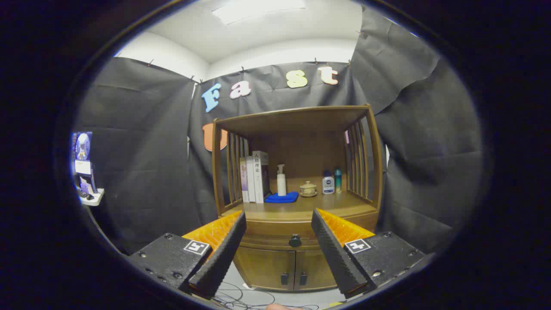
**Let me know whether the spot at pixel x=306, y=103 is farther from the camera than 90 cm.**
Yep.

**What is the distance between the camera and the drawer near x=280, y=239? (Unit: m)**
Maybe 0.348 m.

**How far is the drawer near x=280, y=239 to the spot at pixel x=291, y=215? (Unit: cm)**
10.1 cm

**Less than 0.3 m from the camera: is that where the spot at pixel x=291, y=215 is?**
Nope.

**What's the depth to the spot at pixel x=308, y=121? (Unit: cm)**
Around 50.5 cm.

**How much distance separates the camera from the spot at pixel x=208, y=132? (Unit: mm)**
The depth is 1113 mm.

